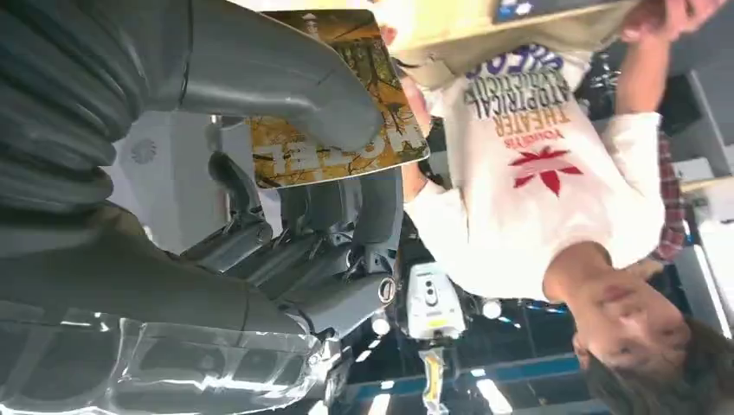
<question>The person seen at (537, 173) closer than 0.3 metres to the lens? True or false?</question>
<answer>False.</answer>
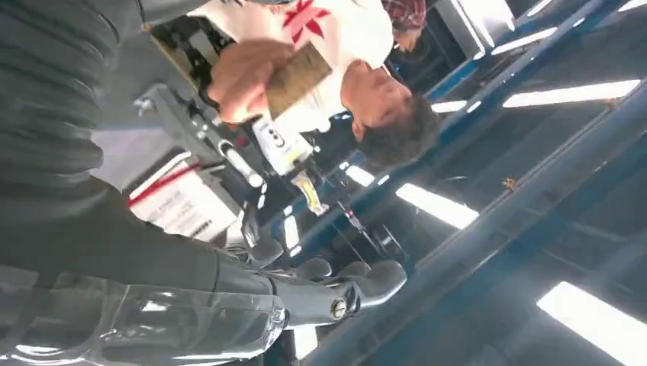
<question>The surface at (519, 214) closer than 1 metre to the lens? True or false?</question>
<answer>False.</answer>
